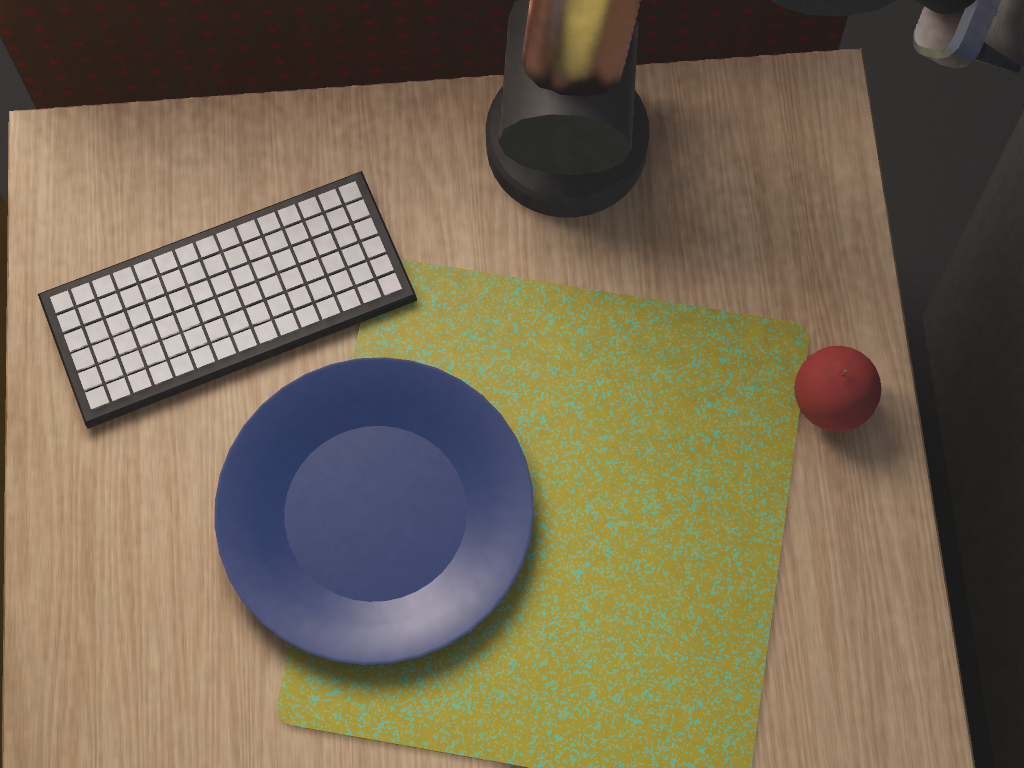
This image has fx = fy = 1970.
What's the depth of the keyboard at pixel (225, 299) in this frame?

about 5.6 feet

How distant is the spot at pixel (245, 344) from the spot at pixel (538, 25)?

about 1.2 feet

Looking at this photo, what's the depth of the spot at pixel (19, 223)?

about 5.7 feet

